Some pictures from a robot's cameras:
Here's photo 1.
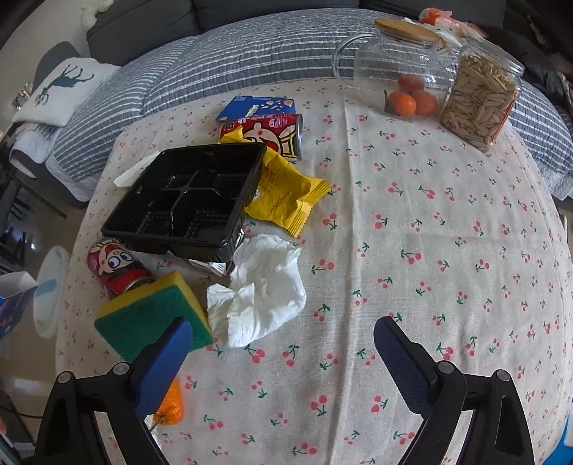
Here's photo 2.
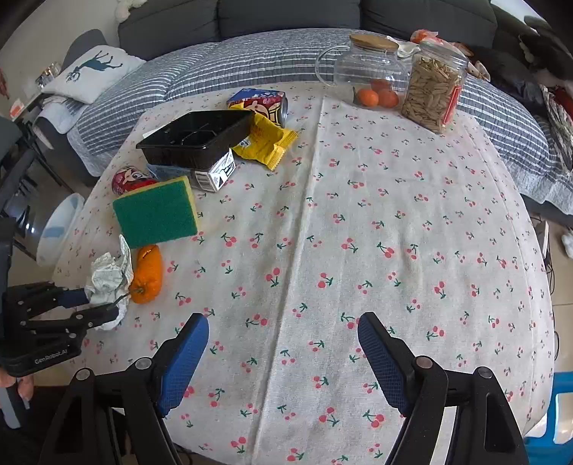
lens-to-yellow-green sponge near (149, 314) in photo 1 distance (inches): 5.2
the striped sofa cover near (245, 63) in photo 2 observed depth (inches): 17.2
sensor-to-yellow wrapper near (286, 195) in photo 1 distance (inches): 8.0
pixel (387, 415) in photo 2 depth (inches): 5.0
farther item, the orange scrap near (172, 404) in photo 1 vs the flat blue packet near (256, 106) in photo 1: flat blue packet
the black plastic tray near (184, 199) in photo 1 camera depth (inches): 6.8
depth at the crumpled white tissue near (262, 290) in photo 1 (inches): 6.8
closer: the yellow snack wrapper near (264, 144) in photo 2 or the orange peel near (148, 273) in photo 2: orange peel
